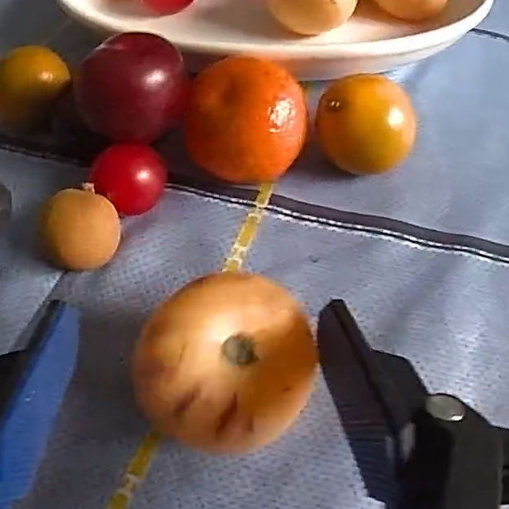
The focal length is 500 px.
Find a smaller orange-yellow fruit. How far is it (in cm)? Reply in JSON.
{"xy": [79, 221], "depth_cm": 15.4}
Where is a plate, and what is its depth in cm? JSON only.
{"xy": [227, 20], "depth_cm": 25.8}
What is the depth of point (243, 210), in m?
0.179
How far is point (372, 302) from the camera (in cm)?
14.8
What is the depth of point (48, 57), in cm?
20.7
